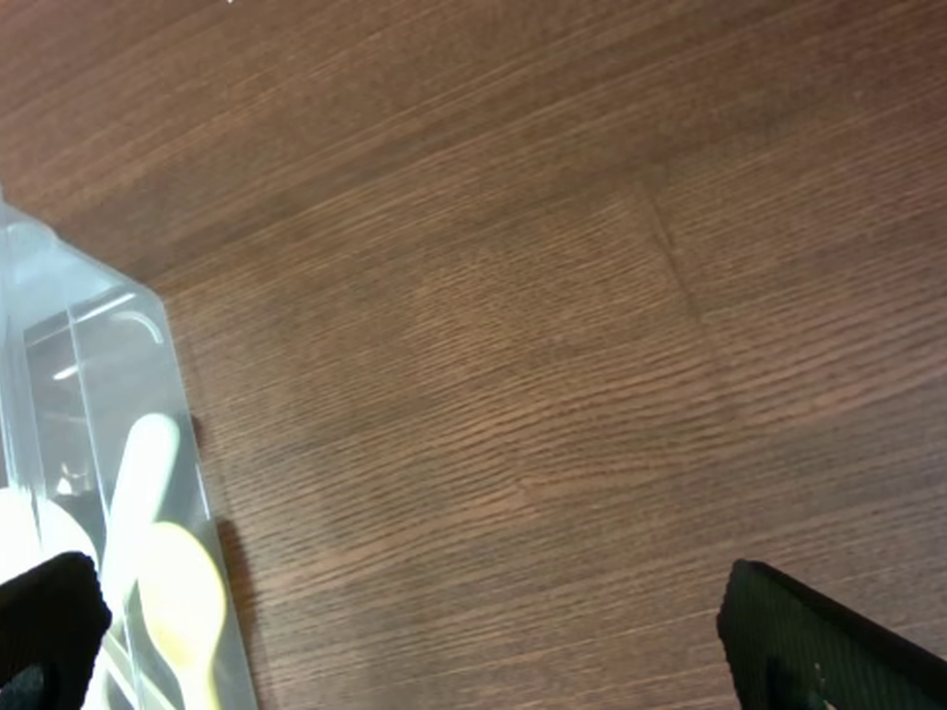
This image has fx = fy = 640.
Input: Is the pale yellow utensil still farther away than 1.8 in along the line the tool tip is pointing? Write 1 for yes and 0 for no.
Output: 1
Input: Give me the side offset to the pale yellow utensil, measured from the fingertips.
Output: 3.4 in left
